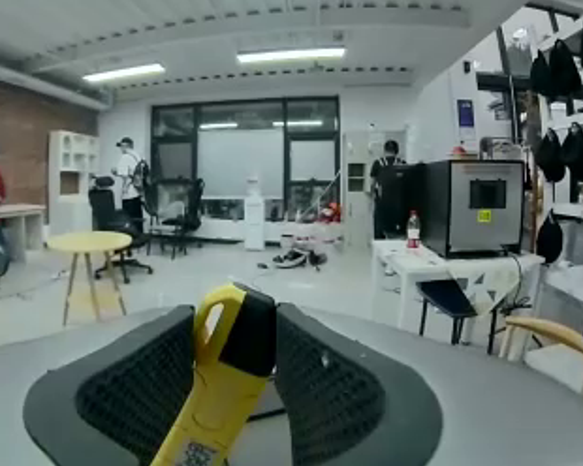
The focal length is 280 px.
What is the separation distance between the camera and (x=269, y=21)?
2.348 m

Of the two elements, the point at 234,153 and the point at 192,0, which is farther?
the point at 234,153

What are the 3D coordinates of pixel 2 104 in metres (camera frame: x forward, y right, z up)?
(2.306, -3.818, 1.553)

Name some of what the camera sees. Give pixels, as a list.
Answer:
- knife [205,416]

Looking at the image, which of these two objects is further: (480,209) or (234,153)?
(234,153)

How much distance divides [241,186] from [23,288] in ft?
11.372

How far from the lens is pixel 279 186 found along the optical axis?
4706 mm

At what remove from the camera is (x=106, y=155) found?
429.4 centimetres

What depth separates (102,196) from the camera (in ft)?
8.808

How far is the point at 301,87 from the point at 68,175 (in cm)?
416.4

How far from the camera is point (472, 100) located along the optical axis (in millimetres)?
4166

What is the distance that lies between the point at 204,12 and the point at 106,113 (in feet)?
10.287

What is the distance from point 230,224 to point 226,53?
271.0 centimetres

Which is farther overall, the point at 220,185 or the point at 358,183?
the point at 220,185

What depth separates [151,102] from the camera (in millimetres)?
4180

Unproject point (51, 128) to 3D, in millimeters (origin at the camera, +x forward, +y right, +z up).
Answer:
(3220, -3709, 1493)

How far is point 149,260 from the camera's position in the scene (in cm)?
351.2

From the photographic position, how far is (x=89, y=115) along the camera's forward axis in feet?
12.991
